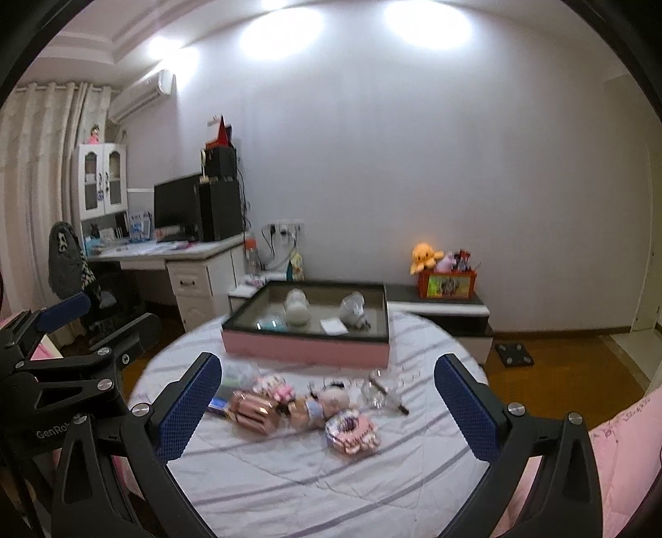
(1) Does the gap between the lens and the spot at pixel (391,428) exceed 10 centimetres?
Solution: Yep.
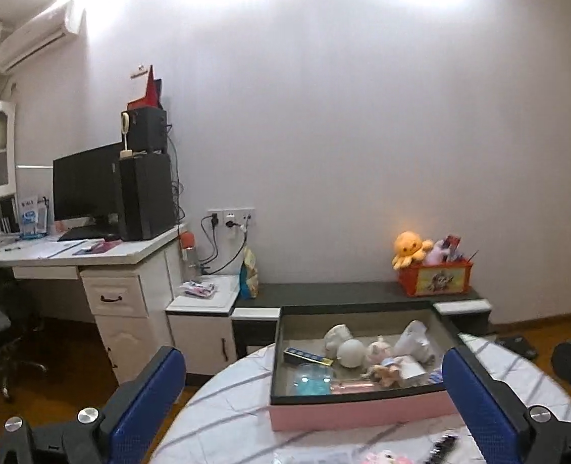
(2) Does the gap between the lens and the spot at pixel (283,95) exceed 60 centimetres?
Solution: Yep.
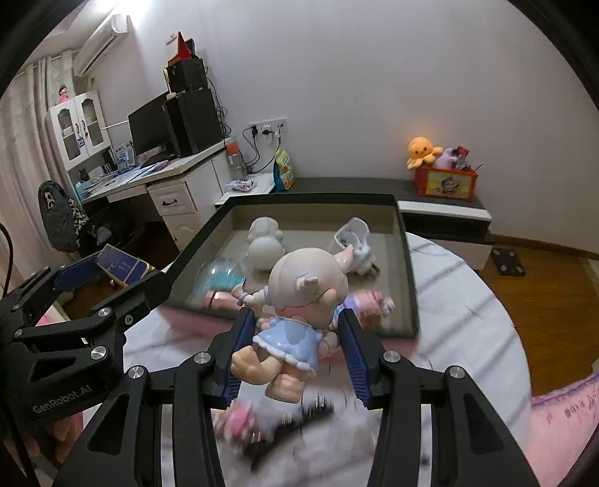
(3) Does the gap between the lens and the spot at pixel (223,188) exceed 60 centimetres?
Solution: Yep.
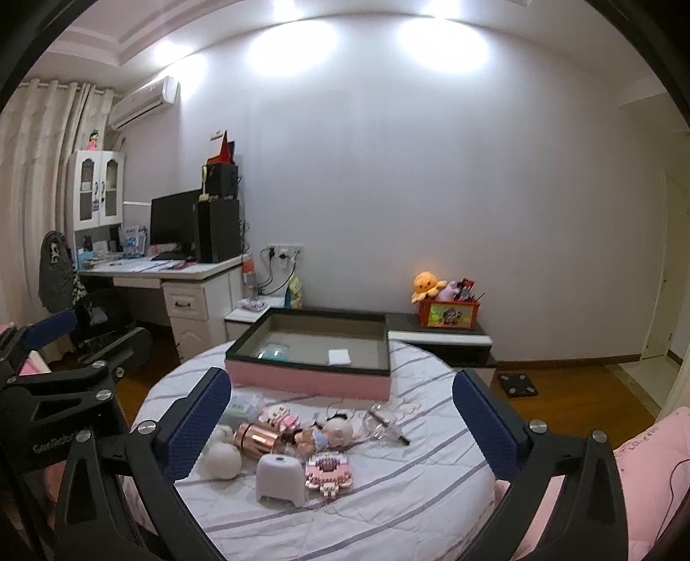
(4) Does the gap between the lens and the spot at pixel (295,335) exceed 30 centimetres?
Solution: Yep.
